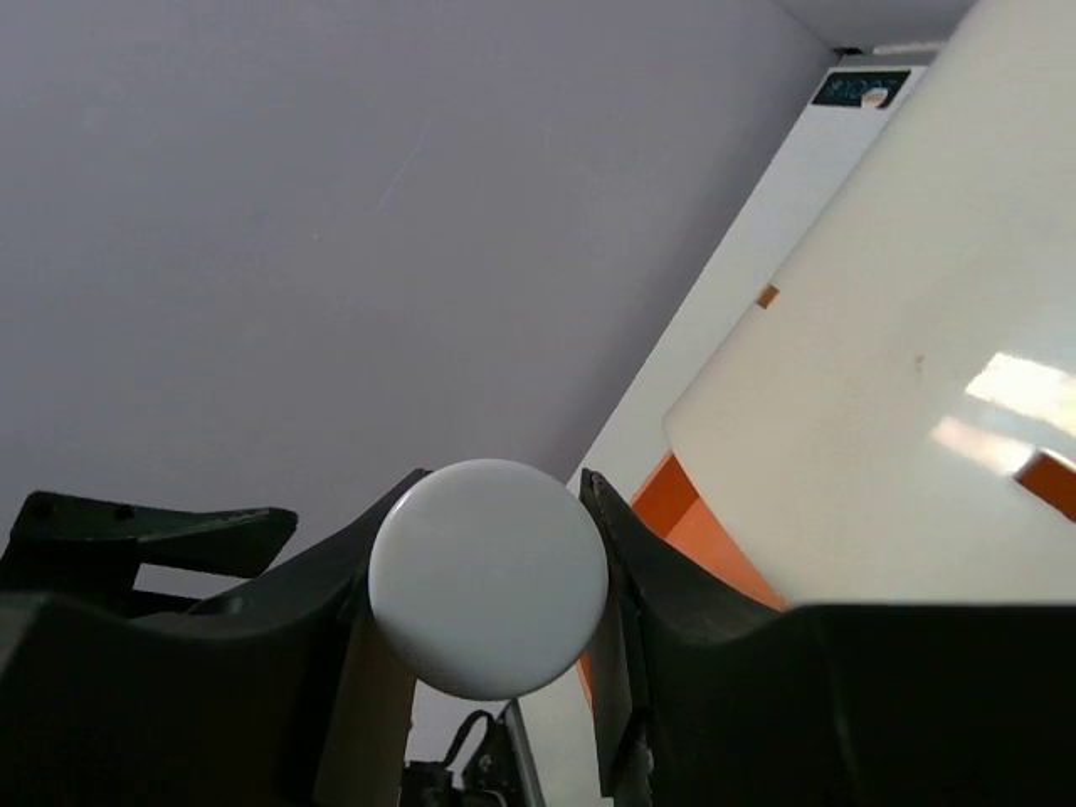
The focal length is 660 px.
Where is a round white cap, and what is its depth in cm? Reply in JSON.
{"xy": [488, 562], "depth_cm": 8.8}
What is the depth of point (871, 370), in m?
0.16
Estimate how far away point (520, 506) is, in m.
0.09
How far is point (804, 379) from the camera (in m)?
0.17
